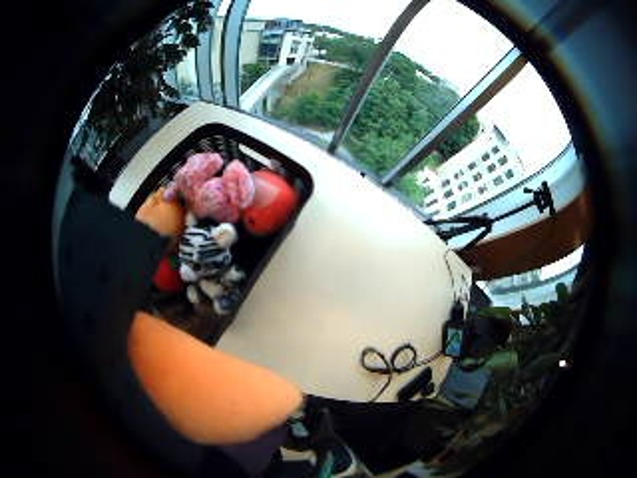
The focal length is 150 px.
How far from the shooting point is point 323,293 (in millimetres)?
317

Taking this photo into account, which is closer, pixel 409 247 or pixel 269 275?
pixel 269 275

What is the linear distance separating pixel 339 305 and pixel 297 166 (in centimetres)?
30.0

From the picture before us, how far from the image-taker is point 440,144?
22.95 inches

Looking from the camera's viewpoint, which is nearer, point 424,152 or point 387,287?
point 387,287

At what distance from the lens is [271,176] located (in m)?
0.23

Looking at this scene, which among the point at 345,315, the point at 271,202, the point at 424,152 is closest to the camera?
the point at 271,202

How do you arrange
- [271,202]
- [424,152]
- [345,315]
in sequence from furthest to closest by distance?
[424,152] → [345,315] → [271,202]

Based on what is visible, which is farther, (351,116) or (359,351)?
(351,116)

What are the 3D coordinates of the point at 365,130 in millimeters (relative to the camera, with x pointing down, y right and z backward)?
(-557, 234, -721)

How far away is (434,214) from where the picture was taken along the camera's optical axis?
987mm

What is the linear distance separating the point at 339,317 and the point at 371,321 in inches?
3.50

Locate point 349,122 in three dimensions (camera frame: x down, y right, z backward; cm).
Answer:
(-58.6, 14.2, -69.8)

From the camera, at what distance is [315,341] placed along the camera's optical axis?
0.917 feet

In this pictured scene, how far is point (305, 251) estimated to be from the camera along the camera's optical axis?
13.14 inches

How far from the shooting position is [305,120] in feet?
2.54

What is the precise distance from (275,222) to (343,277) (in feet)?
0.67

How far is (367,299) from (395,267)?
124 millimetres

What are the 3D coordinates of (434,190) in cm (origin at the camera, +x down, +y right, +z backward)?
(-27.2, 75.2, -84.5)

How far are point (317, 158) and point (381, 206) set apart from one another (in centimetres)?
24.0

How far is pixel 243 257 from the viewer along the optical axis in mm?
285

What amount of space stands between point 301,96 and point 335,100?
0.633ft

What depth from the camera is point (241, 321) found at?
0.25 m
